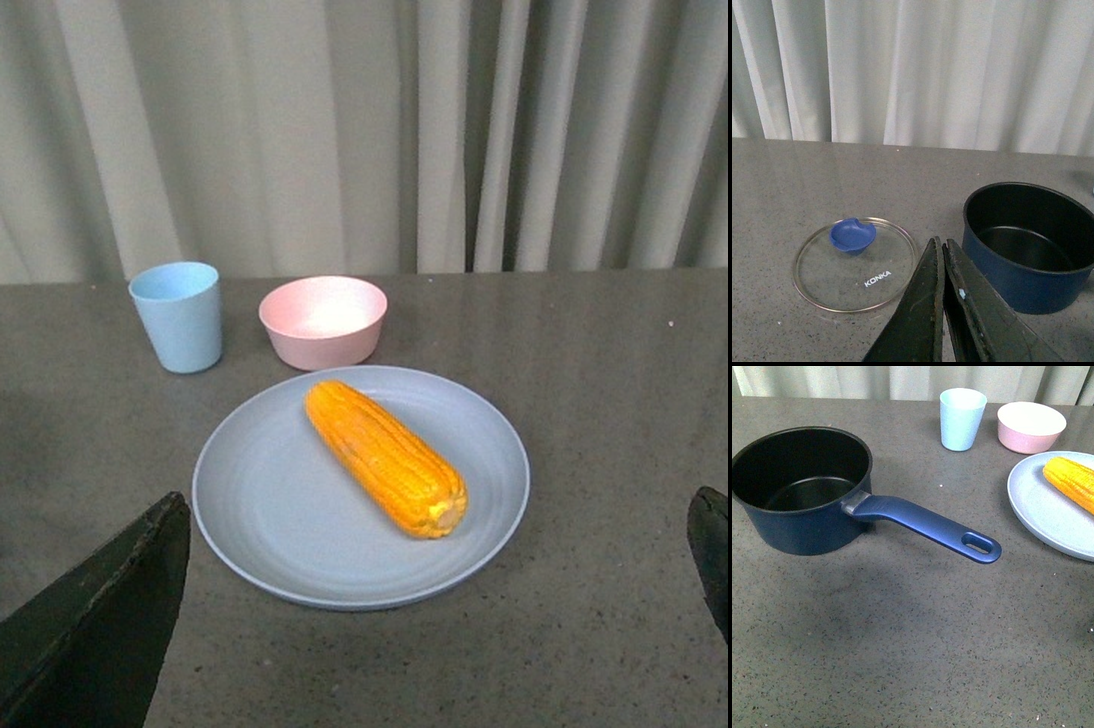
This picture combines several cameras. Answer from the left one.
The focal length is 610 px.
For the corn at (386, 457), what's the left/right correction for the gripper? In meters, please.
left: 0.009 meters
Shift the hand to face the plate at (296, 518): how much over and up or down? In meters, please.
left: 0.068 meters and down: 0.214 meters
The corn at (386, 457) — how far ahead of the fingertips along the approach axis? In meters, please.
0.232 meters
How far must the end effector move forward until its tips are level with the plate at (296, 518)? In meters, please.
0.220 meters
